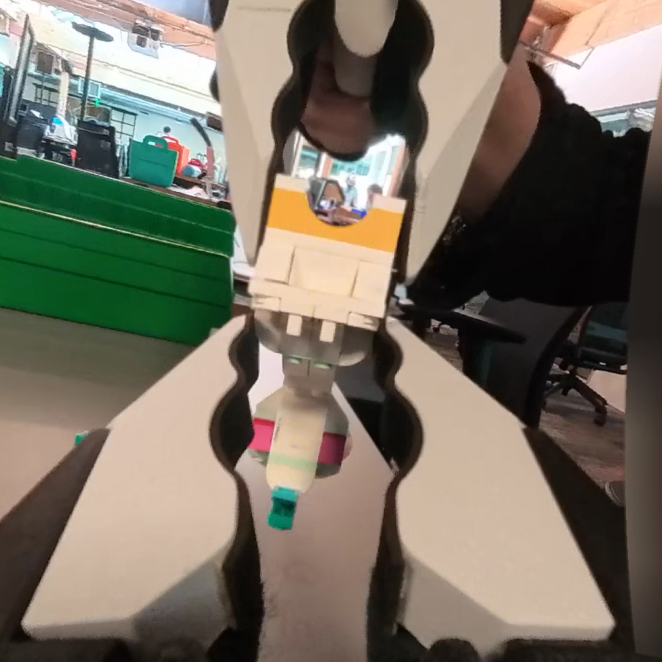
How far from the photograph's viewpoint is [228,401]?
99 mm

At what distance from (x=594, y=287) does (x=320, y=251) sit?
11.26 inches

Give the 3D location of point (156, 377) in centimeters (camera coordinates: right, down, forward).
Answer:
(-14.4, 4.0, 42.9)

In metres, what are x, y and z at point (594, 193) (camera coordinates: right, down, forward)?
(0.155, -0.079, 0.320)

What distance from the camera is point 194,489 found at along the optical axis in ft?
0.26

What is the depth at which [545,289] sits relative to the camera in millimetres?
352

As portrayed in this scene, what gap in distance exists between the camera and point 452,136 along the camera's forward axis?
0.14 m

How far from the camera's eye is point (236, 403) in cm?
10.0

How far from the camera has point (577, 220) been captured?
1.048ft

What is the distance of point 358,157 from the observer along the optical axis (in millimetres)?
243

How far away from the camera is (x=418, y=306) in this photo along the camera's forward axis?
359 millimetres

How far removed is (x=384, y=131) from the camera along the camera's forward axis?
0.716 feet

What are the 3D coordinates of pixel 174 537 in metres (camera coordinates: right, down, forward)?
(-0.022, 0.029, 0.071)
